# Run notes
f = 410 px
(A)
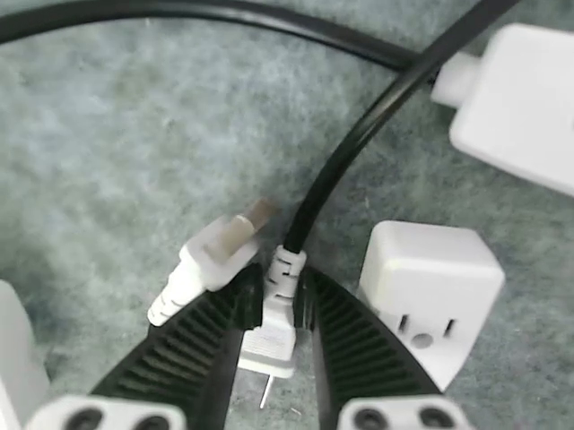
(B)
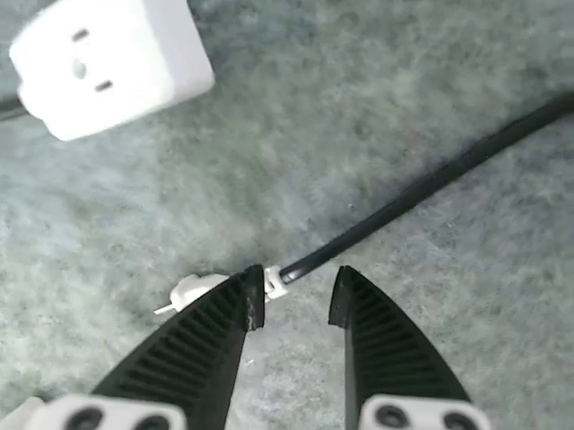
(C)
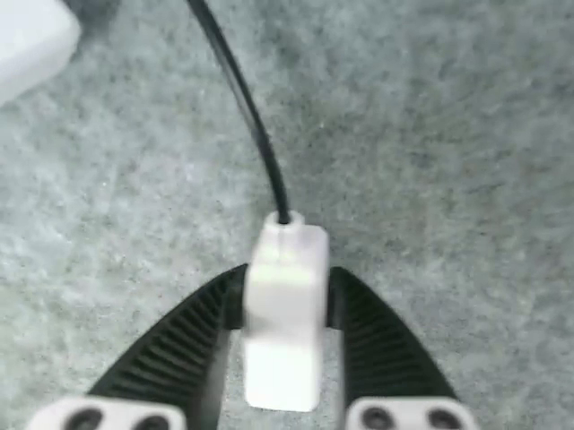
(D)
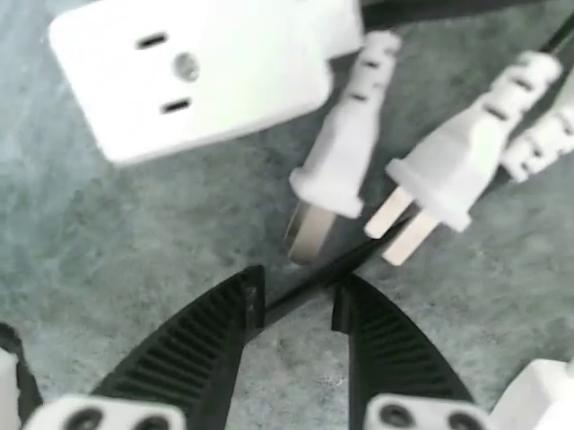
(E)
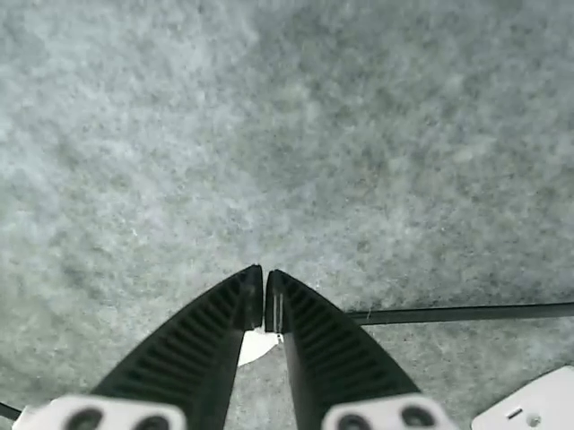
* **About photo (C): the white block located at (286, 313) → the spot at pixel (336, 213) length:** 3.7 centimeters
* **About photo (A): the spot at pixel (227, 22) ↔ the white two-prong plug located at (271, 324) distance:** 8.4 centimeters
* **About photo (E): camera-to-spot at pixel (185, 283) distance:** 15.4 centimeters
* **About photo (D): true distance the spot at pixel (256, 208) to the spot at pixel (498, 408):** 11.3 centimeters
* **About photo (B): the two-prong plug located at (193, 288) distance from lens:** 15.4 centimeters
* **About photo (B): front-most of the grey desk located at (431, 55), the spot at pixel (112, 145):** the grey desk located at (431, 55)
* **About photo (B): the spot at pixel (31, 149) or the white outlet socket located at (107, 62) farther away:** the spot at pixel (31, 149)
